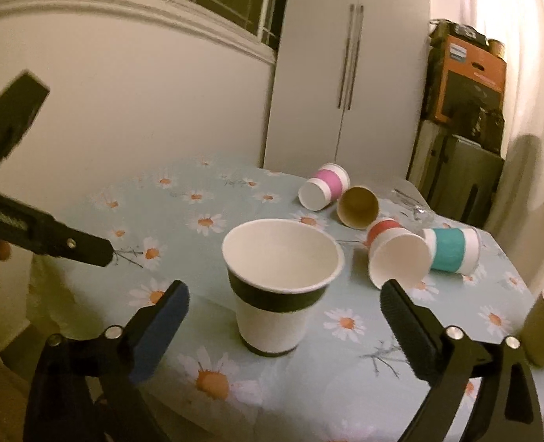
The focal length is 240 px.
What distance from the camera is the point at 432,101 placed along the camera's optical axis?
103.9cm

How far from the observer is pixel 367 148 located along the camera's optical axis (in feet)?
4.722

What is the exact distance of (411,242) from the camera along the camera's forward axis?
0.225 m

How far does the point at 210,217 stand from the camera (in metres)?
0.361

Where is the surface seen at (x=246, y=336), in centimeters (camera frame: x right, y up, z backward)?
(-1.9, -8.6, -16.5)

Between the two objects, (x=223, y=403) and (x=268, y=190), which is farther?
(x=268, y=190)

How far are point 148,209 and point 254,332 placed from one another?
29.6cm

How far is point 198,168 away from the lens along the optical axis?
1.874 feet

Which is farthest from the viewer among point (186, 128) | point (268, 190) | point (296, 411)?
point (186, 128)

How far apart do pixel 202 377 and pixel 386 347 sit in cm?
15.8

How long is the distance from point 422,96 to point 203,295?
1.628 metres

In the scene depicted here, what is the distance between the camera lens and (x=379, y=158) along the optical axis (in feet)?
4.706

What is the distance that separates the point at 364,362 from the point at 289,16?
1.869 metres

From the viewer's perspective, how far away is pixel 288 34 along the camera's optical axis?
1293 mm

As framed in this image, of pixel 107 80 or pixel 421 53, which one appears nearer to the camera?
pixel 107 80

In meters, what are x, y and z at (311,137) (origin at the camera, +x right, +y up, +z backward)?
(0.266, 0.567, -1.550)

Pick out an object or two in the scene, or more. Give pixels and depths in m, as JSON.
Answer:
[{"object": "daisy tablecloth", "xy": [192, 356], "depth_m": 0.160}, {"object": "black-banded cup", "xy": [280, 286], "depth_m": 0.123}]

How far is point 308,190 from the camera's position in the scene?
414mm
